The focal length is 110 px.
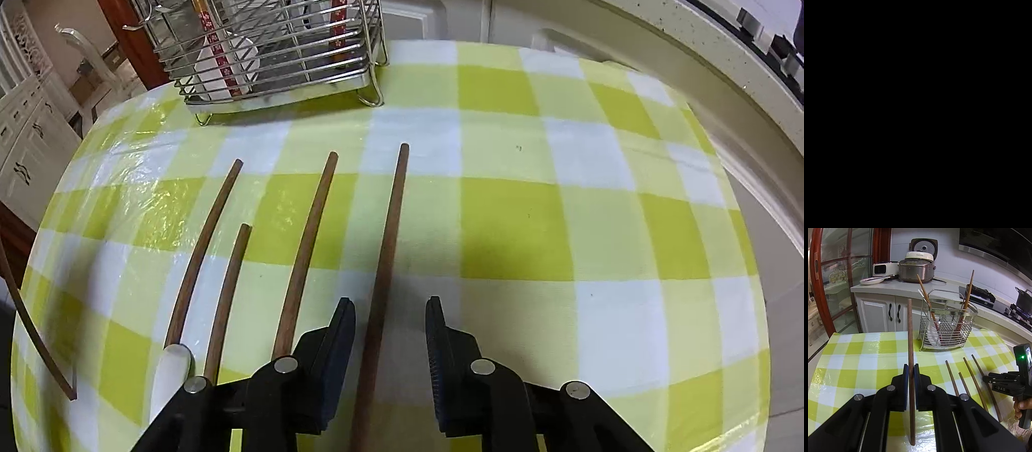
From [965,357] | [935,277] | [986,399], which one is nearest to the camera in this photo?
[986,399]

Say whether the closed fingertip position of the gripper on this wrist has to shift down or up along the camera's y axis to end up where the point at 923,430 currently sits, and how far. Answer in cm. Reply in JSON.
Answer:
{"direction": "down", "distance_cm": 14.7}

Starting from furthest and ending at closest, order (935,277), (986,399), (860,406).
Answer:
(935,277) → (986,399) → (860,406)

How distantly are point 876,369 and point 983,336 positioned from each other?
470mm

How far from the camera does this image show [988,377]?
0.790ft

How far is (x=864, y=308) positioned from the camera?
2.431 ft

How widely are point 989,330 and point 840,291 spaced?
1145 millimetres

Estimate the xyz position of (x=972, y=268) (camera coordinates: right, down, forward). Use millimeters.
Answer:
(517, -681, 754)

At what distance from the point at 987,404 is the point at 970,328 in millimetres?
232

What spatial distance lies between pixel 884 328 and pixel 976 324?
66.1 cm

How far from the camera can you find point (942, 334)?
288 millimetres

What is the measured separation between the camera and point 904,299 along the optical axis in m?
0.588

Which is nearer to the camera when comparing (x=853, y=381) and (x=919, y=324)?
(x=853, y=381)

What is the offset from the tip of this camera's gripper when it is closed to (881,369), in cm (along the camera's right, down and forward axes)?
(-9.0, 4.3, 13.1)

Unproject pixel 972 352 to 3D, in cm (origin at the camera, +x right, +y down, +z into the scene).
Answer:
(19.3, 4.6, 35.0)

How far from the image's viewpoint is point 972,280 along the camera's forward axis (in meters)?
0.828

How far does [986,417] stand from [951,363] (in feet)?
0.875

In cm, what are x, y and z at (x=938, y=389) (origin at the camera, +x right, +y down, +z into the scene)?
(1.5, 3.9, 7.7)

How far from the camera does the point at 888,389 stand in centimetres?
7.4

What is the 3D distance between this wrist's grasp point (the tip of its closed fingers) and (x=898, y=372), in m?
0.149

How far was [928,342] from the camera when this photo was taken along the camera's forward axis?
30.6 cm

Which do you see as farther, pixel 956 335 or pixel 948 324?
pixel 956 335

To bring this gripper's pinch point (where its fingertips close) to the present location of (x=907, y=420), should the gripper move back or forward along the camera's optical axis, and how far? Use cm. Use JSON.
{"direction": "forward", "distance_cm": 4.4}

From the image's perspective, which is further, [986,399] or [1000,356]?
[1000,356]

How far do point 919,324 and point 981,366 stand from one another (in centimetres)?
45.9

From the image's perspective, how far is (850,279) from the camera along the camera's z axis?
707 mm

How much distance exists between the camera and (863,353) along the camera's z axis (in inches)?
11.48
